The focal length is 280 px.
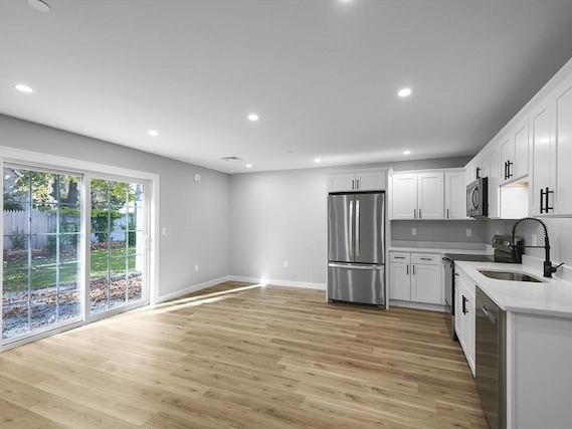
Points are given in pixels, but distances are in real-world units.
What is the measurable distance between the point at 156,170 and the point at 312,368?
3985 millimetres

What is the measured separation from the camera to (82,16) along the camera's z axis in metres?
1.60

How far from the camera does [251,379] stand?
2551mm

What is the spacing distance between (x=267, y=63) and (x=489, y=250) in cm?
448

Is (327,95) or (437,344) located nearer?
(327,95)

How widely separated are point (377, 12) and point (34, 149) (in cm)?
388

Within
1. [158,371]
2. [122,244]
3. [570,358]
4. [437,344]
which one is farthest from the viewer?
[122,244]

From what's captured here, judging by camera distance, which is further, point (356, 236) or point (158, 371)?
point (356, 236)

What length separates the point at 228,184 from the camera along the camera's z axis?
22.3 ft

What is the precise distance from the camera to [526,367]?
5.08ft

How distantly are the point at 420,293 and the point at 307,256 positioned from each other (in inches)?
90.8

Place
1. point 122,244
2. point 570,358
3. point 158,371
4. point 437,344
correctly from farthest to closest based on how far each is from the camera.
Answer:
point 122,244
point 437,344
point 158,371
point 570,358

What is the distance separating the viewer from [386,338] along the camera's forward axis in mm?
3417

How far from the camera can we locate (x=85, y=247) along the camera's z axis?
3.90 metres

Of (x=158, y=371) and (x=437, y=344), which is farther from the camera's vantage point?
(x=437, y=344)

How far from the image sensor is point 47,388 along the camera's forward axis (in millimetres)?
2438

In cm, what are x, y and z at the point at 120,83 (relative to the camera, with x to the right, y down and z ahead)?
(-139, -109, 238)

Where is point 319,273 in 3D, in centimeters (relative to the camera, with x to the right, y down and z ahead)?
(70, 124, 589)

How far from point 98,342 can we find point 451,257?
14.7ft

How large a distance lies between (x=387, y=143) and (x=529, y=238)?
2.05 metres

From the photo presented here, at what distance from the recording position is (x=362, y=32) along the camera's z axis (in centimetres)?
171

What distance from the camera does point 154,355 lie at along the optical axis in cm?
303

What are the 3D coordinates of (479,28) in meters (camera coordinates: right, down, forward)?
(1.15, -1.10, 1.66)
